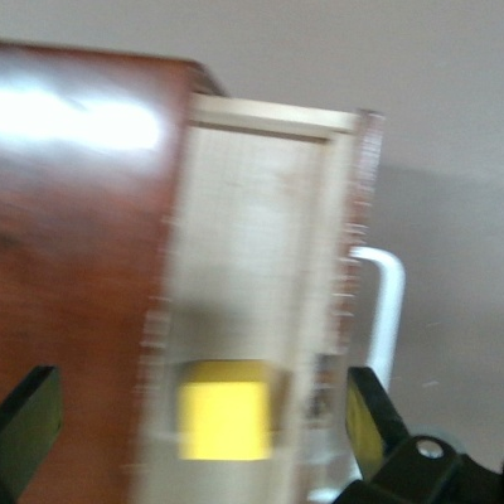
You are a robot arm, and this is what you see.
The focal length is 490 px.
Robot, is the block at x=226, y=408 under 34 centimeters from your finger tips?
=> yes
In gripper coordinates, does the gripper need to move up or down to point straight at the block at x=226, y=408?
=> down
